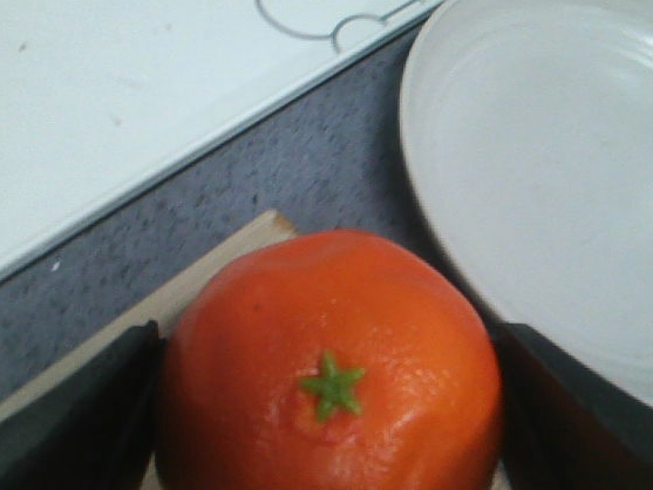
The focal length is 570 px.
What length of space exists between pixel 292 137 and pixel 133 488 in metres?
0.15

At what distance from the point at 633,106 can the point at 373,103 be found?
0.12 metres

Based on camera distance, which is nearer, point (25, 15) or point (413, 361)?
point (413, 361)

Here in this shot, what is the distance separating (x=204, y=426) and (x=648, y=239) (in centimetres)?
20.9

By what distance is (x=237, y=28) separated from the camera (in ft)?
0.79

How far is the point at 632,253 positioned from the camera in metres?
0.23

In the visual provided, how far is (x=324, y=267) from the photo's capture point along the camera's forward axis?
3.97 inches

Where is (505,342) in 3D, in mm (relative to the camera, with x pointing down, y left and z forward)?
(18, -32, 105)

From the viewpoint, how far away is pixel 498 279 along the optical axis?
0.690ft

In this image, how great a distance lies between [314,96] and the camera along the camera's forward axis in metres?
0.24

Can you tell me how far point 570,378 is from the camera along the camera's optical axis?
0.09 m

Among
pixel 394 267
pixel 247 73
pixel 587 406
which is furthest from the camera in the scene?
pixel 247 73

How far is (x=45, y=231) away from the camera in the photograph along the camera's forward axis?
17.6cm

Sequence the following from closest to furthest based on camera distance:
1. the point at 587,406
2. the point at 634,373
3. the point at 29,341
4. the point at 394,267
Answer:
1. the point at 587,406
2. the point at 394,267
3. the point at 29,341
4. the point at 634,373

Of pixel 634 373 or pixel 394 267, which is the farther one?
pixel 634 373

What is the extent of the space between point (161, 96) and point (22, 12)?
6.5 centimetres

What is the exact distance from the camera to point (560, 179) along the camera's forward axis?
0.782ft

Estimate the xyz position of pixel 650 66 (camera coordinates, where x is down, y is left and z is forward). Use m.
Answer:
(-0.084, -0.153, 0.271)

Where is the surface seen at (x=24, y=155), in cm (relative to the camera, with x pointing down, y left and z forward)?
(-3.1, 10.4, 19.8)

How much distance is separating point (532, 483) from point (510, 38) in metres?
0.21

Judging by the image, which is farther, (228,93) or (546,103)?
(546,103)

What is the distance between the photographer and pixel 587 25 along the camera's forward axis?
26.8cm

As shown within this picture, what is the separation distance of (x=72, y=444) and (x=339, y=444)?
0.119 ft
